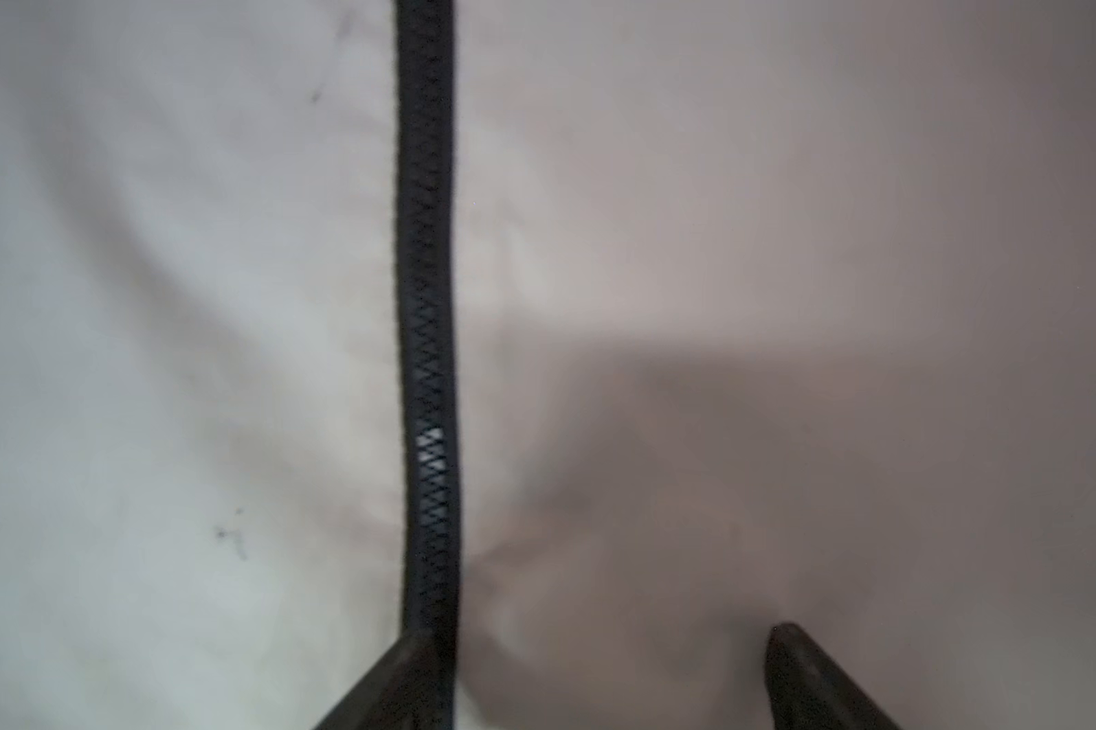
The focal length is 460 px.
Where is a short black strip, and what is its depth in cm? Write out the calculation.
Position in the image: (423, 264)
Endpoints: (403, 412), (455, 411)
Span in pixels = √((455 − 403)² + (412 − 411)²) = 52 px
Real span ≈ 1.1 cm
Depth = focal length × real span ÷ span in pixels = 460 × 1.1 ÷ 52 = 9.7 cm
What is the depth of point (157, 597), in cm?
10.8
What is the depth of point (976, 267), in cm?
8.7
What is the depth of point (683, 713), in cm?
10.1
